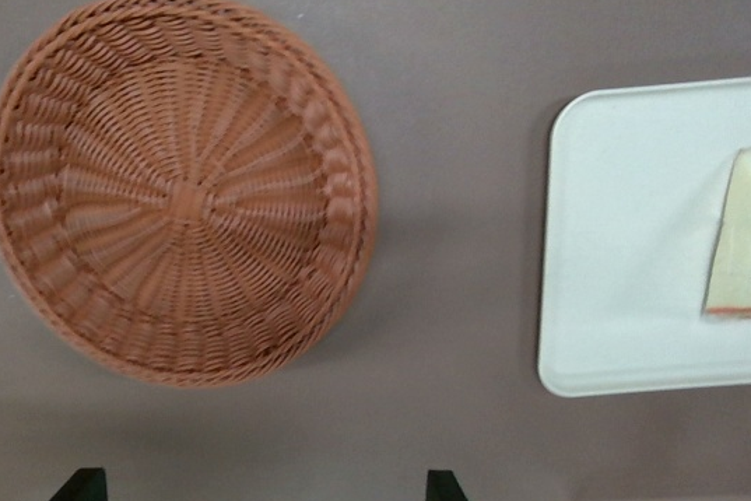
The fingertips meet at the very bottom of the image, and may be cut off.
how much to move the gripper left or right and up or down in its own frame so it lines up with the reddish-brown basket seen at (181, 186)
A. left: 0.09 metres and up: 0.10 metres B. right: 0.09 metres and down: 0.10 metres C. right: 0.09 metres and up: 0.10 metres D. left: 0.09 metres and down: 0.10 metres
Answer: A
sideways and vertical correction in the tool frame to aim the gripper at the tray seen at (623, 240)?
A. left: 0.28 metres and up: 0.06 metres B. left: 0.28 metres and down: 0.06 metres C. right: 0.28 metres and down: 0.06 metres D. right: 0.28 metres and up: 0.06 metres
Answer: D
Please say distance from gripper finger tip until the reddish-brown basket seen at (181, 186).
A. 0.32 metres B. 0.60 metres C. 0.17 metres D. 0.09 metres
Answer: A
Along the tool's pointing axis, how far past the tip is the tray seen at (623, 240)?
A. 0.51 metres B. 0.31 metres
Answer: B
